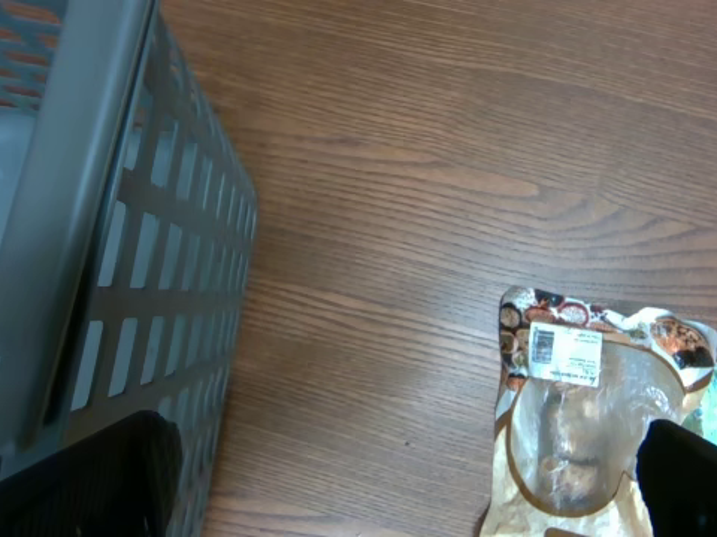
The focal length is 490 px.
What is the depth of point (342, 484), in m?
0.36
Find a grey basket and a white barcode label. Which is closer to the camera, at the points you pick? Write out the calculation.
Grey basket: at (93, 202), depth ≈ 10.4 cm
White barcode label: at (563, 348), depth ≈ 34.0 cm
Compare the depths: 10.4 < 34.0
Closer: grey basket
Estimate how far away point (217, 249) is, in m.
0.26
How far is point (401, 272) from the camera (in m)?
0.38
